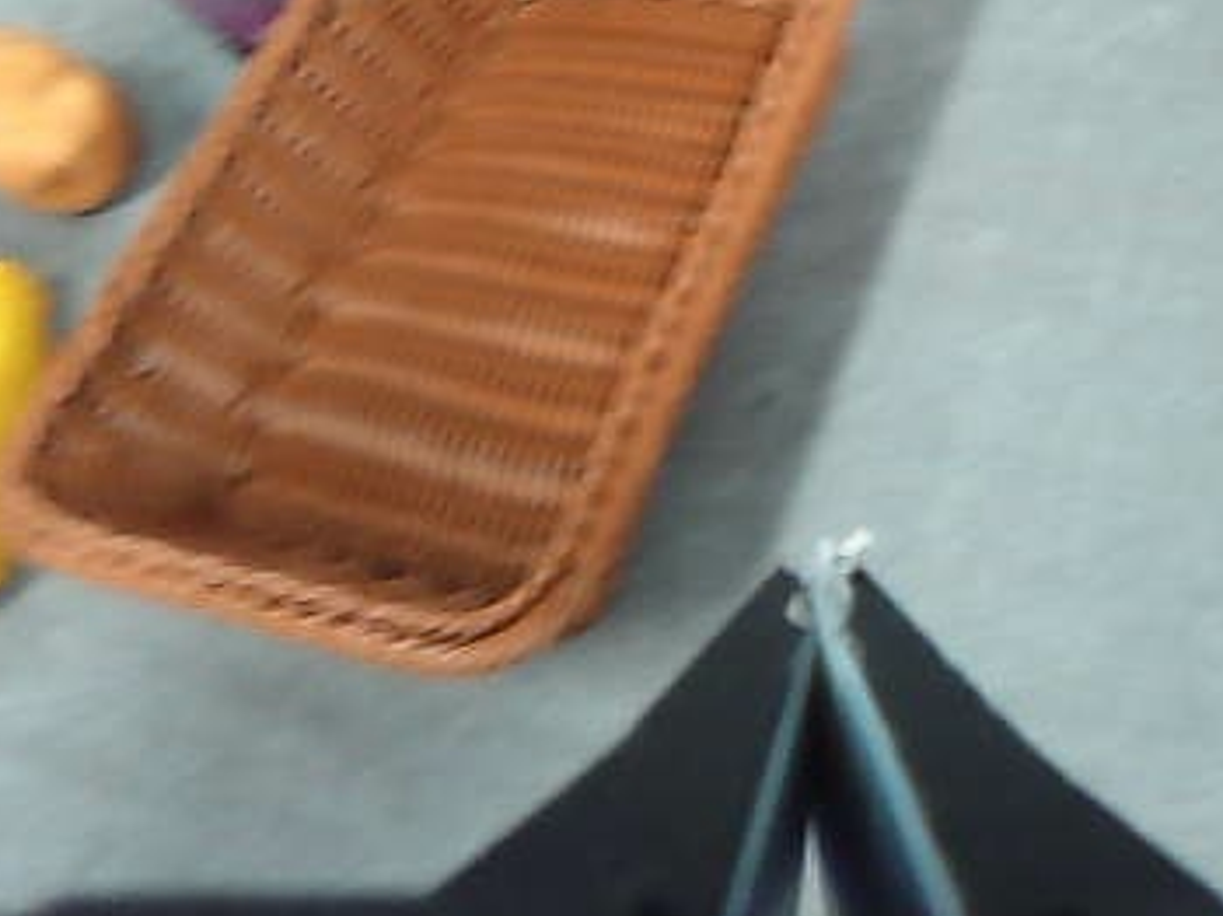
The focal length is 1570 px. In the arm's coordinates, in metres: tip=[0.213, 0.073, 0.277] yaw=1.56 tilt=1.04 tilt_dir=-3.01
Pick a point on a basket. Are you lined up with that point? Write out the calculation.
Basket: pixel (483, 253)
Going straight down, the gripper lands: below the picture
Offset right in the picture ≈ -0.179 m
Offset up in the picture ≈ 0.267 m
Picture right, in the arm's axes = (cos(yaw), sin(yaw)) = (cos(1.56), sin(1.56)) = (0.011, 1.000)
Picture up, in the arm's axes = (-sin(yaw), cos(yaw)) = (-1.000, 0.011)
Move = offset right * picture right + offset up * picture up = -0.179 * (0.011, 1.000) + 0.267 * (-1.000, 0.011) = (-0.269, -0.176) m
New position = tip + move = (0.213, 0.073) + (-0.269, -0.176) = (-0.056, -0.103) m
Length of the move = sqrt((-0.269)^2 + (-0.176)^2) = 0.321 m
Lined up (within 0.02 m)? 0.321 >= 0.02, so no
